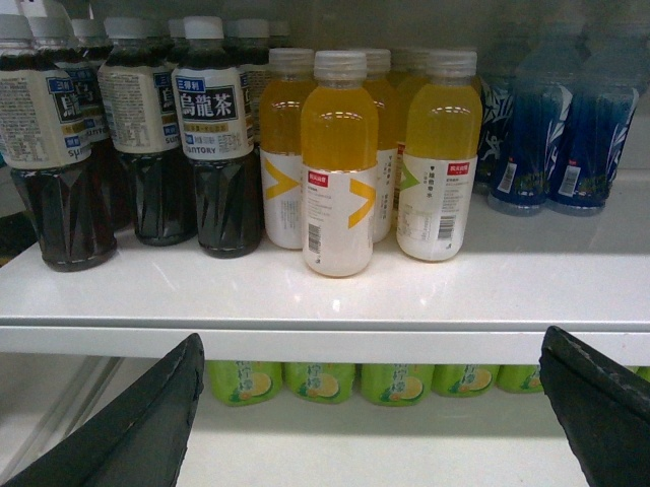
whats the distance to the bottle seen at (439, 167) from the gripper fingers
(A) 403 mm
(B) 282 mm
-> (B) 282 mm
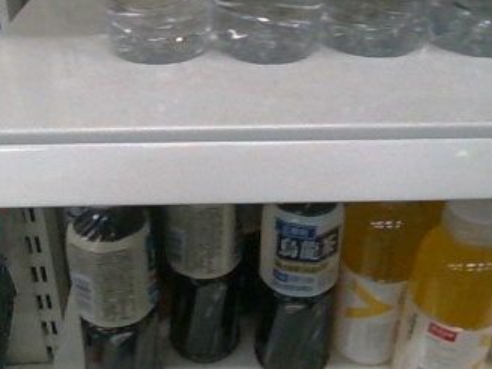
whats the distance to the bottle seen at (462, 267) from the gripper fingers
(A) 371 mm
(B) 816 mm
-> (A) 371 mm
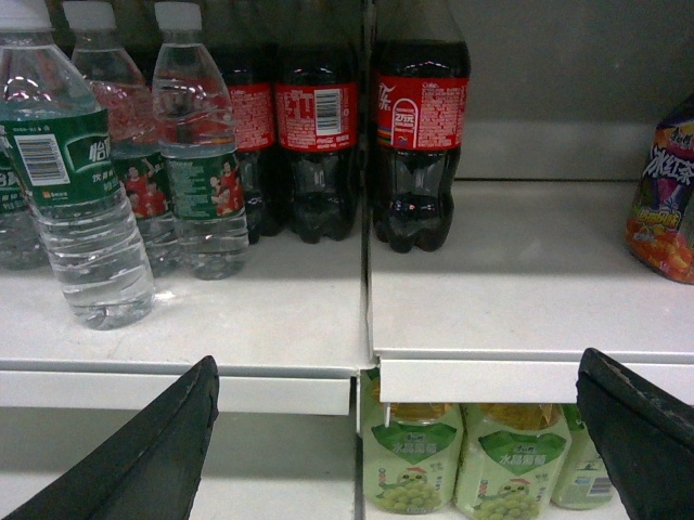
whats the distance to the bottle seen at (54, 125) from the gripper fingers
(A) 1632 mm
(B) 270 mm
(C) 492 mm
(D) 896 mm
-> (B) 270 mm
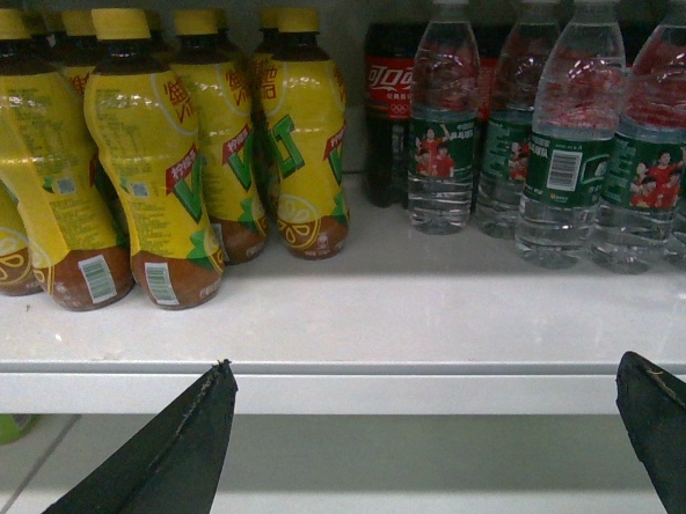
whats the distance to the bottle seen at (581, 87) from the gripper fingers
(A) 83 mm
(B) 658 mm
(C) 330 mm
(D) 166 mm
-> (C) 330 mm
